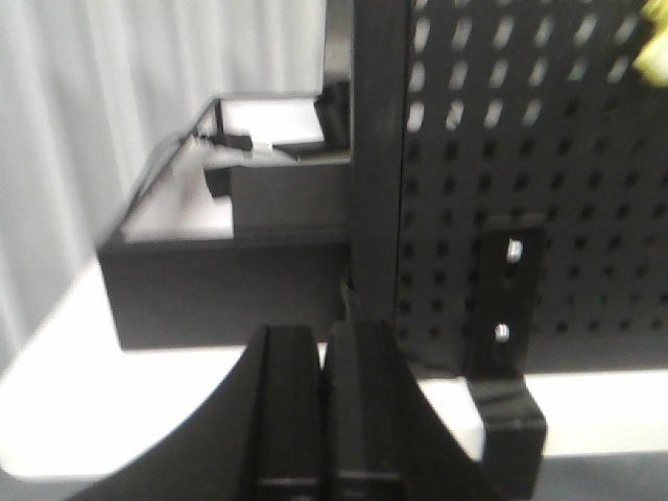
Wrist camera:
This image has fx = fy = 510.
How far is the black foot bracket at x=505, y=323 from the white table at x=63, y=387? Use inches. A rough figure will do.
9

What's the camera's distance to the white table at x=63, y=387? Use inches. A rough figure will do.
11

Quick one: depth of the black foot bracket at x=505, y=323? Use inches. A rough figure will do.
10

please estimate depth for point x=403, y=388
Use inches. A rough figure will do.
4

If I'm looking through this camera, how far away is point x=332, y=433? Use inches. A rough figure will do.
3

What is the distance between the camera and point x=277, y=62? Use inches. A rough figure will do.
37

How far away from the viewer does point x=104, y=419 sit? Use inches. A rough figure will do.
10

